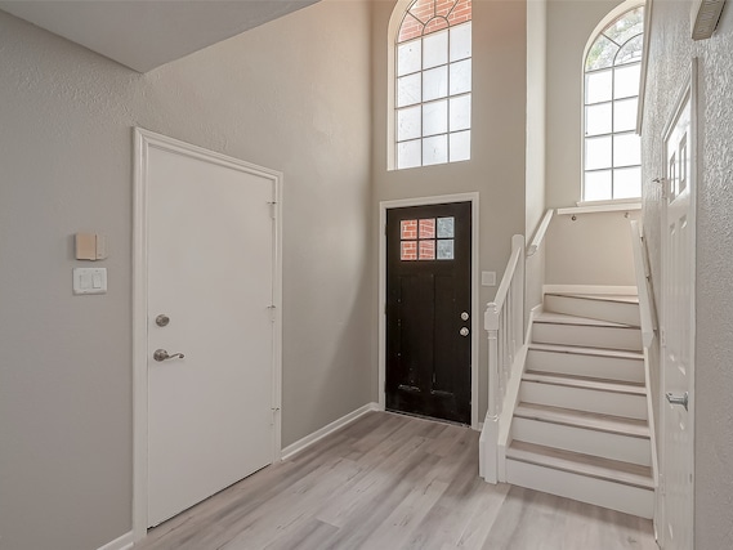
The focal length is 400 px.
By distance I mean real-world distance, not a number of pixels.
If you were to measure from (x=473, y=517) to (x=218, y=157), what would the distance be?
103 inches

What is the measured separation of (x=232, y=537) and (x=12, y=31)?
255 cm

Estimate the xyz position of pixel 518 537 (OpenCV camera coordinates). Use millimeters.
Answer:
(810, 1399, 2099)

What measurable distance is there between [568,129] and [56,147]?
434 cm

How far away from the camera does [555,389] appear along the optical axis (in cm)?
288

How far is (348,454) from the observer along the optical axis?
307 centimetres

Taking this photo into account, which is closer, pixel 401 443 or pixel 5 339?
pixel 5 339

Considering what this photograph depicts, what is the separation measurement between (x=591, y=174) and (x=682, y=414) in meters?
3.33

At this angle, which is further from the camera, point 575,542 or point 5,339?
point 575,542

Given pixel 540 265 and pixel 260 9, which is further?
pixel 540 265

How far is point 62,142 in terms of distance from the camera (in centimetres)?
179

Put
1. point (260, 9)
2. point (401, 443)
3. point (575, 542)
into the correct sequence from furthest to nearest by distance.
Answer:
1. point (401, 443)
2. point (575, 542)
3. point (260, 9)

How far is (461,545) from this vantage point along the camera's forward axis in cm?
204

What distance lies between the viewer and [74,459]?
72.3 inches

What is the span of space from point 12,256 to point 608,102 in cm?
493

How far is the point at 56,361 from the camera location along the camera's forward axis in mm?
1776

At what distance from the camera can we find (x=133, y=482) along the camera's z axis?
2.06 m

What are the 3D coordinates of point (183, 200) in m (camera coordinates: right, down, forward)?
(-1.05, -0.43, 2.29)

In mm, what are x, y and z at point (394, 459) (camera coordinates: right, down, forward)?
(216, 1392, 2985)

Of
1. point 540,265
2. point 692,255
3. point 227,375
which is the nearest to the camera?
point 692,255

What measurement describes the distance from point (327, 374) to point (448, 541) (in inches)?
66.3

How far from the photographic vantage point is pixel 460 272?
365 centimetres

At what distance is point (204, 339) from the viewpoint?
241cm
